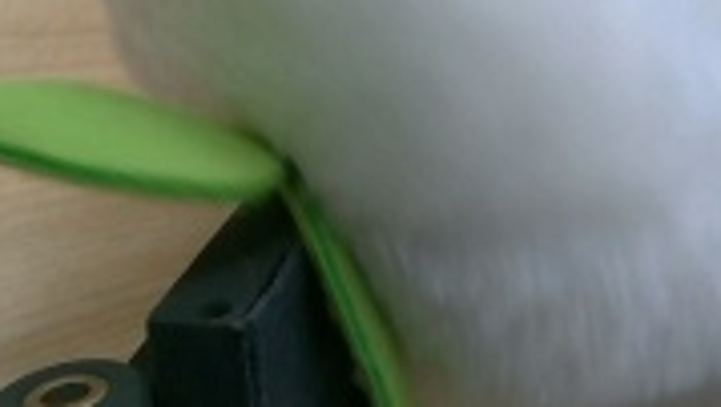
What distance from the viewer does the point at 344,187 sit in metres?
0.087

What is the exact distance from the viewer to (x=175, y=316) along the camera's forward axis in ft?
0.248

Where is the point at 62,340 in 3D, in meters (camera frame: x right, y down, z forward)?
(-0.051, 0.024, 0.164)

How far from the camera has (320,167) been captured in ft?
0.288

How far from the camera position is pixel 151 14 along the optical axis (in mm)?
97

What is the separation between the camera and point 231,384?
2.95 inches

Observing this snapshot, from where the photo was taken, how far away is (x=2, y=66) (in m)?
0.191

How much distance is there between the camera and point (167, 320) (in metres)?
0.075

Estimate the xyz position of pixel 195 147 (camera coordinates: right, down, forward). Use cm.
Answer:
(-1.6, -0.5, 8.9)

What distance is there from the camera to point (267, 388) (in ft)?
0.252
